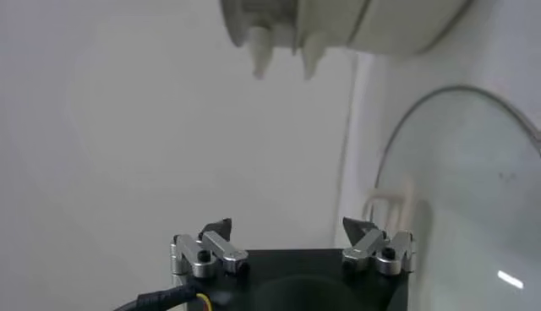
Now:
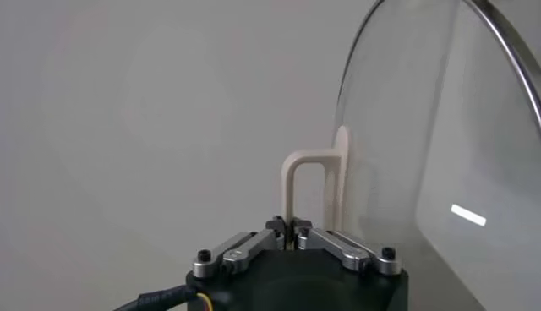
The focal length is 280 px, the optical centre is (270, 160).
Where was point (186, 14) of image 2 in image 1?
[136, 69]
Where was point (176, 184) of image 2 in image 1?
[114, 213]
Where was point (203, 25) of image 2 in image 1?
[149, 79]
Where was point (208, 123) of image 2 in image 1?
[147, 160]
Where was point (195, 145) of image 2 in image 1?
[135, 178]
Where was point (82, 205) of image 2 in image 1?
[22, 229]
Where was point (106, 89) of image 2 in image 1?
[61, 124]
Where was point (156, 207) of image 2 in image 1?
[94, 234]
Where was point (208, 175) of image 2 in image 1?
[144, 206]
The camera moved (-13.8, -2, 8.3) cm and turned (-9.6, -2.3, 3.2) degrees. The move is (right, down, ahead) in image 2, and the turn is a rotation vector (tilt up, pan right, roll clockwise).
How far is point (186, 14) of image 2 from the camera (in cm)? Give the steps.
Match in image 1: (136, 69)
Lens distortion: small
Corrected for the turn = (136, 69) rotated by (9.6, 2.3, -3.2) degrees = (134, 24)
Disparity in x = 134 − 186 = -52 px
Pixels from centre = 134 − 270 = -136 px
Depth = (focal length × move right − pixels from centre × move ahead) ÷ disparity = (280 × (-13.8) − (-136) × 8.3) ÷ (-52) = (-3864 − (-1128.8)) ÷ (-52) = -2735.2 ÷ (-52) = 52.6 cm
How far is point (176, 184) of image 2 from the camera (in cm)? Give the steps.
Match in image 1: (114, 213)
Lens distortion: small
Corrected for the turn = (114, 213) rotated by (9.6, 2.3, -3.2) degrees = (133, 173)
Disparity in x = 133 − 176 = -43 px
Pixels from centre = 133 − 270 = -137 px
Depth = (focal length × move right − pixels from centre × move ahead) ÷ disparity = (280 × (-13.8) − (-137) × 8.3) ÷ (-43) = (-3864 − (-1137.1)) ÷ (-43) = -2726.9 ÷ (-43) = 63.4 cm
